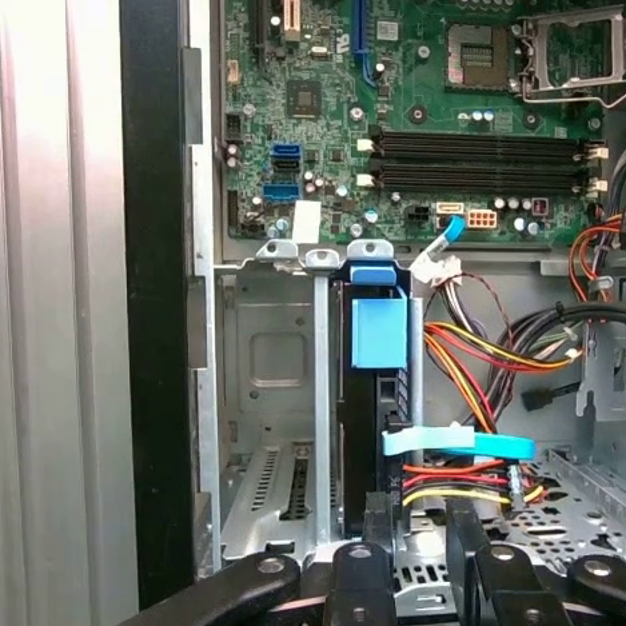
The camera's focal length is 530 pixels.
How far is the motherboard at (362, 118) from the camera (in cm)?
33.8
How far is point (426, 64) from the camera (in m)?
0.332
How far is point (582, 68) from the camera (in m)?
0.339
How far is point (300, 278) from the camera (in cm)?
34.3
